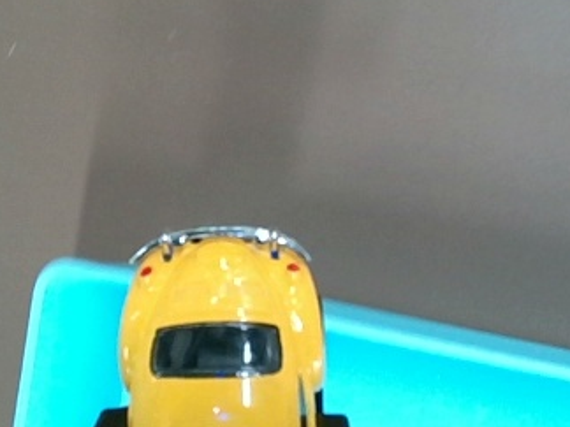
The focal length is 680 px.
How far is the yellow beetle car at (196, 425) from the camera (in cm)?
13.9
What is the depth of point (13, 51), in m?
0.39
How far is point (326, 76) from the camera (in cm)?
36.1
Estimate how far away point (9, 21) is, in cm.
39.1
